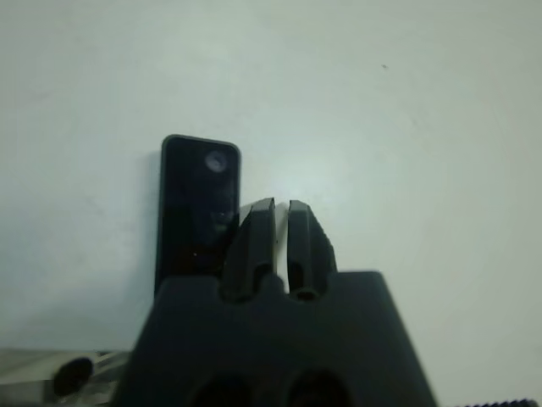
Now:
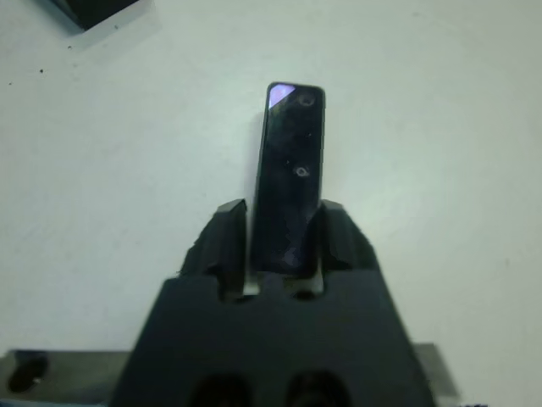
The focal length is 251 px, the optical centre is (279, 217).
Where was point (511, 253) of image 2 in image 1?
hidden
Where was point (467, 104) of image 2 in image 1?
[390, 186]
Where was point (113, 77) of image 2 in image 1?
out of view
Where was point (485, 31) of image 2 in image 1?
[440, 104]
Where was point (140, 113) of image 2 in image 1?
out of view
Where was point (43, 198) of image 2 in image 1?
out of view
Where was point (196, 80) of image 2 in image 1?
[71, 50]
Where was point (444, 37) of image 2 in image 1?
[400, 99]
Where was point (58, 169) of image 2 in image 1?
out of view
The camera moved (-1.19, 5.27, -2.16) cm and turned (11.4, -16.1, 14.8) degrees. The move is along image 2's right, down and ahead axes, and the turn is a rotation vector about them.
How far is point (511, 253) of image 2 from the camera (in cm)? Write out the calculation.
In image 1: hidden, so can't triangulate
Estimated depth: about 11.9 cm
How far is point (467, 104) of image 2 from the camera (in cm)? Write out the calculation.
In image 1: (390, 186)
Lens distortion: small
With the camera's turn undone = (390, 186) rotated by (-11.4, 16.1, -14.8) degrees = (478, 193)
Shift in y = 193 - 104 = 89 px
Pixels from centre = 193 - 217 = -24 px
Depth = (focal length * move down - pixels from centre * move ahead) / shift = (251 * 5.27 - (-24) * (-2.16)) / 89 = (1322.77 - 51.84) / 89 = 1270.93 / 89 = 14.3 cm
